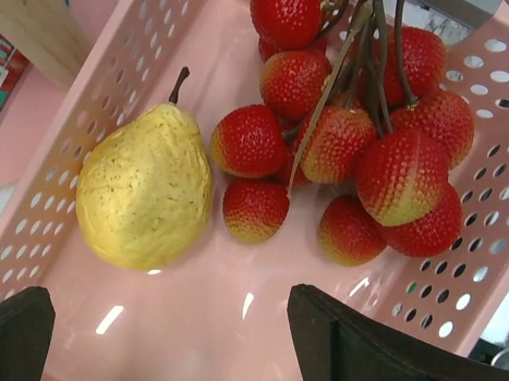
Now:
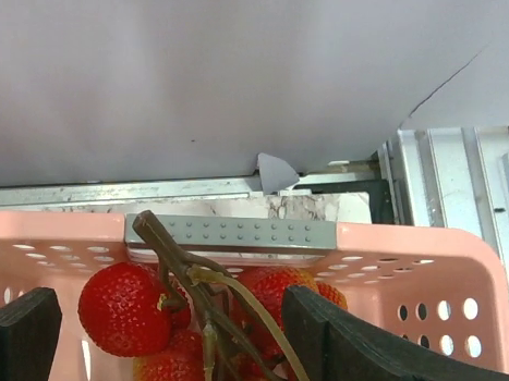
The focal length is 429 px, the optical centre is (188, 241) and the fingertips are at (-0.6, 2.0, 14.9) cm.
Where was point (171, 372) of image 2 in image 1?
[301, 67]
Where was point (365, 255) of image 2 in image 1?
out of view
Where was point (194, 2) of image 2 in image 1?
out of view
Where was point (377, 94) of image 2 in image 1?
out of view
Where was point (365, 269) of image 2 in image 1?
[495, 78]
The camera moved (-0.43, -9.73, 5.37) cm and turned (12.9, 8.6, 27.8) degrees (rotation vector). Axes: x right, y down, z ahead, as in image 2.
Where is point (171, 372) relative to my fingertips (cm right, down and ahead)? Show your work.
Match in image 1: (301, 67)
Lens distortion: small
Without the rotation = (301, 67) rotated by (-12.9, -8.6, -27.8) degrees = (167, 156)
Parallax in y = 156 − 372 = -216 px
Pixels from centre = 156 − 241 = -85 px
Depth = (focal length × move down − pixels from centre × move ahead) ÷ parallax = (429 × (-9.73) − (-85) × 5.37) ÷ (-216) = (-4174.17 − (-456.45)) ÷ (-216) = -3717.72 ÷ (-216) = 17.2 cm
Right of the camera = (x − centre x) × depth ÷ focal length = (171 − 188) × 17.2 ÷ 429 = -0.7 cm
Down from the camera = (y − centre y) × depth ÷ focal length = (372 − 241) × 17.2 ÷ 429 = 5.3 cm
From the fingertips = (right, down, depth) − fingertips = (-0.7, 5.3, 17.2) − (-0.6, 2.0, 14.9) = (-0.1, 3.3, 2.3) cm
Between the fingers? no
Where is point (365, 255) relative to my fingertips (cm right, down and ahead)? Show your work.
Match in image 1: out of view, so can't triangulate
Depth by eye ≈ 16.6 cm
Right of the camera = (x − centre x) × depth ÷ focal length = (365 − 188) × 16.6 ÷ 429 = 6.8 cm
Down from the camera = (y − centre y) × depth ÷ focal length = (255 − 241) × 16.6 ÷ 429 = 0.5 cm
From the fingertips = (right, down, depth) − fingertips = (6.8, 0.5, 16.6) − (-0.6, 2.0, 14.9) = (7.4, -1.5, 1.7) cm
Between the fingers? no
